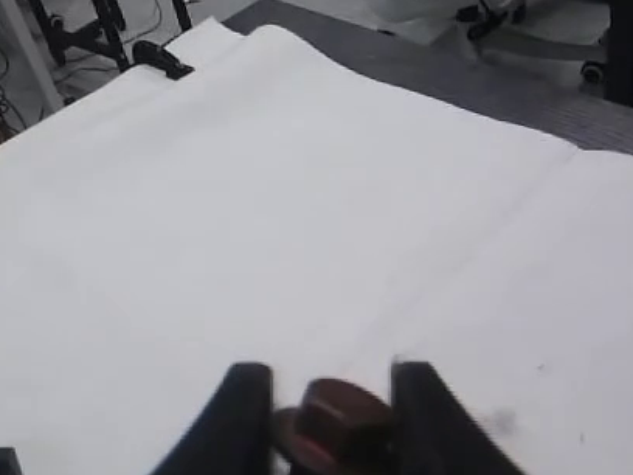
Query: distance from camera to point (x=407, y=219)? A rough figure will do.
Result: 49cm
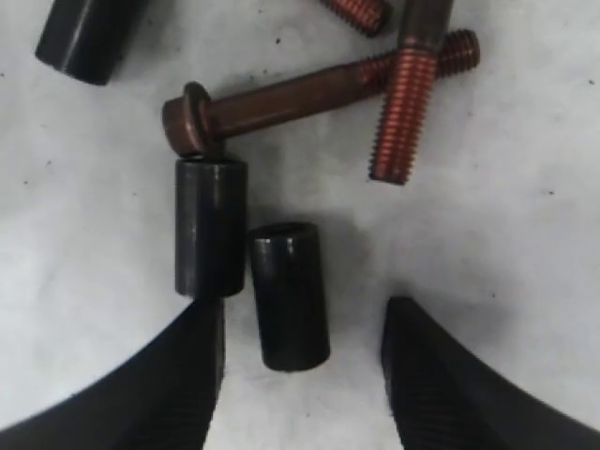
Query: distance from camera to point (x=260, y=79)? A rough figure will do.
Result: 12cm
